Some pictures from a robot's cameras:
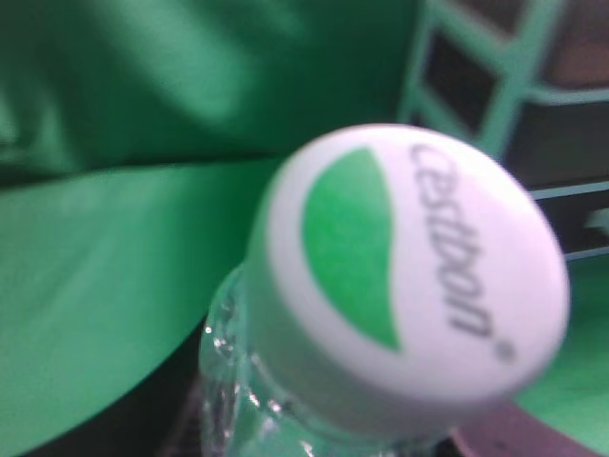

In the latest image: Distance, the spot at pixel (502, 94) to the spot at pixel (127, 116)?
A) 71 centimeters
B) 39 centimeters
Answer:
B) 39 centimeters
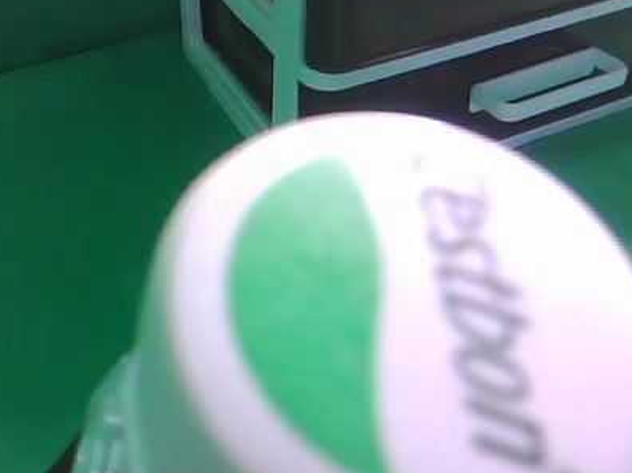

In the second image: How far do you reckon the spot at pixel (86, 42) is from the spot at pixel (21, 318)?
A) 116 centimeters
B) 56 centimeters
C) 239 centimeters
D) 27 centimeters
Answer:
D) 27 centimeters
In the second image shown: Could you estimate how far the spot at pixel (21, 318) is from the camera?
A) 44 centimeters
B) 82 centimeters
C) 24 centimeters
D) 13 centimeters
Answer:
A) 44 centimeters
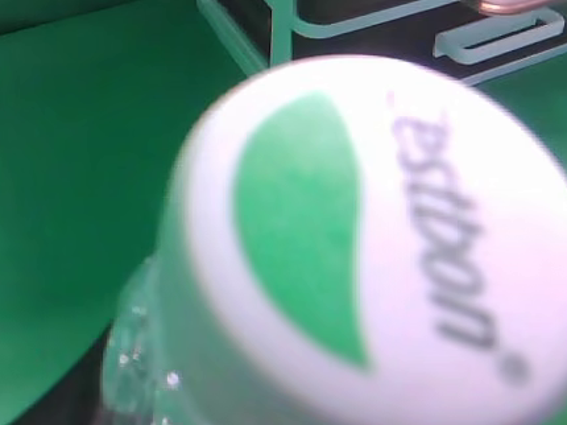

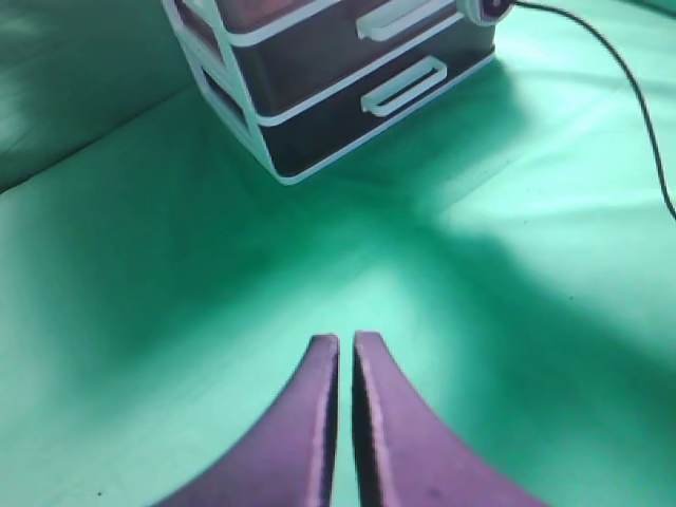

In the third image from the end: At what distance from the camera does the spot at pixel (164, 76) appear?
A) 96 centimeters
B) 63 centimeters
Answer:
B) 63 centimeters
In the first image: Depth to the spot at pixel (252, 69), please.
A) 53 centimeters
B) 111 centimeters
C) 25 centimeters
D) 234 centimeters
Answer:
A) 53 centimeters
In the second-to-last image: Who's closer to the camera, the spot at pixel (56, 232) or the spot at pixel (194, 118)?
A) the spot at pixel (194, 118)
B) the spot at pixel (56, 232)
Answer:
B) the spot at pixel (56, 232)
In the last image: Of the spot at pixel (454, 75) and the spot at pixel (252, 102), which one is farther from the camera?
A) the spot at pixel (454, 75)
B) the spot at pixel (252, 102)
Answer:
A) the spot at pixel (454, 75)
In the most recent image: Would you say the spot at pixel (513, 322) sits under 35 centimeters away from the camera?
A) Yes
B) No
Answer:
B) No
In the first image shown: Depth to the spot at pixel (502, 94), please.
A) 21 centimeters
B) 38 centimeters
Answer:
B) 38 centimeters
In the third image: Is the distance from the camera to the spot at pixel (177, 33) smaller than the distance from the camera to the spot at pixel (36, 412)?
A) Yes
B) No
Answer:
B) No
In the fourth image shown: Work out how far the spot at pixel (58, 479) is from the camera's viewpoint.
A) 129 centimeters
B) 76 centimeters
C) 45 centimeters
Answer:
C) 45 centimeters
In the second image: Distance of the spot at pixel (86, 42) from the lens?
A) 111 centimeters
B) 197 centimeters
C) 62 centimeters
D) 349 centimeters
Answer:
C) 62 centimeters
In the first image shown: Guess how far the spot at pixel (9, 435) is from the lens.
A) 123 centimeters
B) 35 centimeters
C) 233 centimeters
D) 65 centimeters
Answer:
B) 35 centimeters
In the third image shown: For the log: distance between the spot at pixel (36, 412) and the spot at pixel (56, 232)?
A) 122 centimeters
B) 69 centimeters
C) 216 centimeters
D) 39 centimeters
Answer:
D) 39 centimeters
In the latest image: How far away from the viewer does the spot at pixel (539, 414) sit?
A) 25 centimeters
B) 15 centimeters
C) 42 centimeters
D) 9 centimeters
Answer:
C) 42 centimeters
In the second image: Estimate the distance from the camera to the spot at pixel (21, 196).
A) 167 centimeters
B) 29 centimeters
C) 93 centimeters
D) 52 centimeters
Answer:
D) 52 centimeters
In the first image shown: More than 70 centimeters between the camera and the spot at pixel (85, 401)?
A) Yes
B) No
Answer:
B) No
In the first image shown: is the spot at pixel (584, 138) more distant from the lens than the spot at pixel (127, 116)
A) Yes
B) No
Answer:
B) No
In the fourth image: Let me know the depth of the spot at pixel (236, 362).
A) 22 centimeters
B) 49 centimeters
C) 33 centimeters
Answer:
B) 49 centimeters
